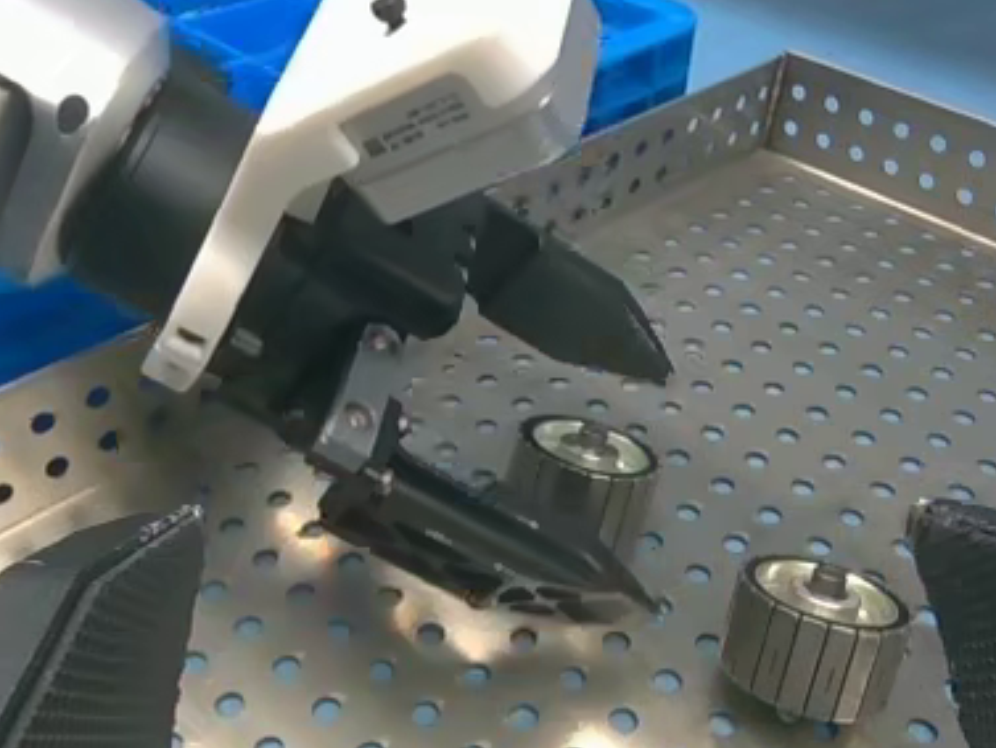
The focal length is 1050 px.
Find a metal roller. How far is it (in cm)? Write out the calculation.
Location: (815, 638)
Edge pixels: (730, 621), (903, 660)
Apparent size = sqrt((903 - 730)^2 + (660 - 621)^2) = 177 px
Real size: about 3.5 cm
Depth = focal length * real size / apparent size = 1050 * 3.5 / 177 = 20.8 cm
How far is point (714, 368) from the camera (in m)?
0.331
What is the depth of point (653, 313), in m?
0.354
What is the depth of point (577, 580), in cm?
23.8
